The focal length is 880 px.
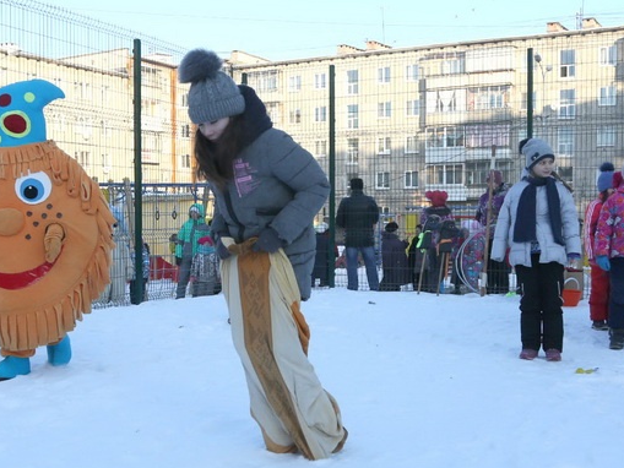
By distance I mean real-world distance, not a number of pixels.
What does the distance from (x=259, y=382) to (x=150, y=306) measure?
510cm

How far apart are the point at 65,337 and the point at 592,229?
4.58 m

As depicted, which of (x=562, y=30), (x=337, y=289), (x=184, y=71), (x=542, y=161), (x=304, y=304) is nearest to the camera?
(x=184, y=71)

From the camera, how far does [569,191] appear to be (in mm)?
6693

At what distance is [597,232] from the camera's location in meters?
7.02

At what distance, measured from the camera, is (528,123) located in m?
11.2

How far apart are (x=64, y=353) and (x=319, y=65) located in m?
8.55

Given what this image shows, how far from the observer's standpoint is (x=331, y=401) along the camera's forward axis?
402 centimetres

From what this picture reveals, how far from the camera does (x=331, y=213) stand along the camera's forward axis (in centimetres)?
1184

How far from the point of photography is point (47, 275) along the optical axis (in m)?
5.45

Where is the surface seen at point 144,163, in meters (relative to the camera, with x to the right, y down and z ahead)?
(-1.92, -0.80, 9.94)

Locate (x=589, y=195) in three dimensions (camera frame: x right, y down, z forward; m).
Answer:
(3.18, -0.44, 10.38)

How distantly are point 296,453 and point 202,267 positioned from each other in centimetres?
786

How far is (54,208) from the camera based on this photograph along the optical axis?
17.9 feet

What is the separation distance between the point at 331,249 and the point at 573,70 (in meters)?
5.61

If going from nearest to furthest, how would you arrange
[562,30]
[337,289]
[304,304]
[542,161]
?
1. [542,161]
2. [304,304]
3. [337,289]
4. [562,30]

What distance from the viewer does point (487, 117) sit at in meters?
34.9

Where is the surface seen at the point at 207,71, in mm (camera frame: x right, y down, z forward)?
(-463, -717, 3889)

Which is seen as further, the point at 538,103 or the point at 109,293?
the point at 538,103

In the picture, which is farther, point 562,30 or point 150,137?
point 562,30

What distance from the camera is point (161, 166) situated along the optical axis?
434 inches

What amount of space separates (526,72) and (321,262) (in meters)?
3.55

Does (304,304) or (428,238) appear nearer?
(304,304)
